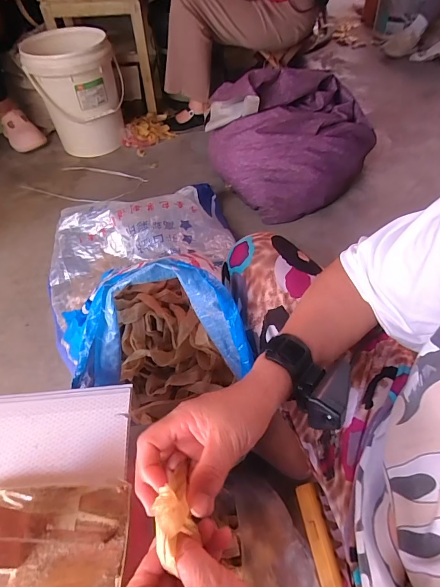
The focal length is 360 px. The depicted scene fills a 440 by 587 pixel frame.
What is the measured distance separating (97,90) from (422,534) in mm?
1415

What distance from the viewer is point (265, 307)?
17.64 inches

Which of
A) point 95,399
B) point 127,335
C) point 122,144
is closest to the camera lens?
point 95,399

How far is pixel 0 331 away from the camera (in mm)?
898

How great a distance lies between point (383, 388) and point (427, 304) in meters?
0.135

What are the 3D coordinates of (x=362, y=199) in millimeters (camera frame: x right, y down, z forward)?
(453, -299, 1157)

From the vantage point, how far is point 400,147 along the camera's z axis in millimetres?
1370

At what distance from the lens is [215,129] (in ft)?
3.765

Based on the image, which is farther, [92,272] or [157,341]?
[92,272]

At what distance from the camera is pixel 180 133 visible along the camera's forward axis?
1468 mm

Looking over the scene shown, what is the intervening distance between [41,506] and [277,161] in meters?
1.003

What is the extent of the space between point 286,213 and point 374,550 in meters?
0.908

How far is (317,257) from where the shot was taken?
1022mm

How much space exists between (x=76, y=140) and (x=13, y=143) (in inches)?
11.69

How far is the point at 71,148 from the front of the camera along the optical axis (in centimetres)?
136.7

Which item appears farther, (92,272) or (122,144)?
(122,144)

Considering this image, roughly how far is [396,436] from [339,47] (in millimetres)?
2353

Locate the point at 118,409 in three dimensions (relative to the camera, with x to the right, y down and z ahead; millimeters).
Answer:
(-107, 122, 383)

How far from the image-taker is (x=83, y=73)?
3.861 ft

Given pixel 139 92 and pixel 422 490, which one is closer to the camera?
pixel 422 490

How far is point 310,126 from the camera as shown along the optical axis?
42.88 inches

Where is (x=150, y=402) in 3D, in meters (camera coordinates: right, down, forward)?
(-0.132, 0.206, 0.690)

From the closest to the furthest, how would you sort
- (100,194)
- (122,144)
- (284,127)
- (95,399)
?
(95,399), (284,127), (100,194), (122,144)
